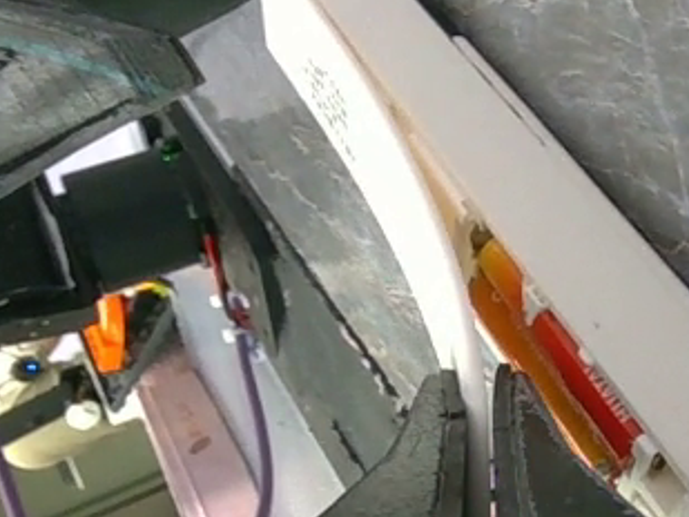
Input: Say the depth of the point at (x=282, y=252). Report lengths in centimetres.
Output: 41.6 centimeters
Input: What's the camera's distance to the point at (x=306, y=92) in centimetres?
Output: 21.1 centimeters
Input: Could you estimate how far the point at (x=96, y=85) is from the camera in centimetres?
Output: 21.1 centimeters
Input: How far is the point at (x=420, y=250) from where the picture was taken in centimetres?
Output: 16.2 centimeters
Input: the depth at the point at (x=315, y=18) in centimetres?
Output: 19.2 centimeters
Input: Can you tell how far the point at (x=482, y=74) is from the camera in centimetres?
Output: 17.6 centimeters
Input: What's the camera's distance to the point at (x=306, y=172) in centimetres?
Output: 33.8 centimeters
